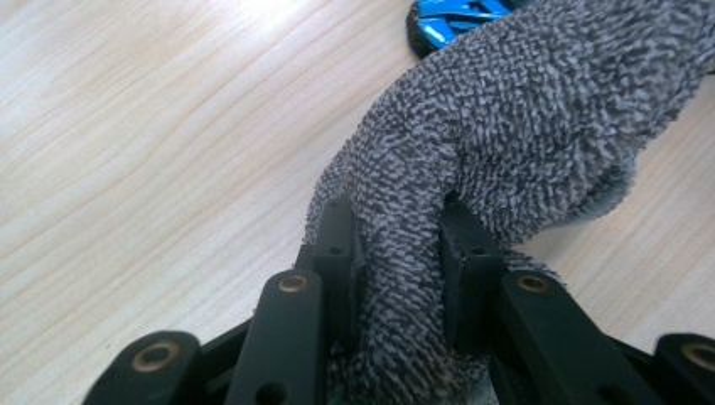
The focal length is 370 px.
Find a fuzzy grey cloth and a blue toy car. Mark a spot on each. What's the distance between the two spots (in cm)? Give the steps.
Fuzzy grey cloth: at (516, 122), depth: about 7.8 cm
Blue toy car: at (440, 19), depth: about 14.4 cm
Gap in the image plane: about 5.5 cm
Depth gap = 14.4 - 7.8 = 6.6 cm
Distance = sqrt(gap in the image plane^2 + depth gap^2) = sqrt(5.5^2 + 6.6^2) = 8.6 cm
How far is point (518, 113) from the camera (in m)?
0.08
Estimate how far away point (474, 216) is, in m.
0.08
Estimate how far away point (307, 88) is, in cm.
16.1
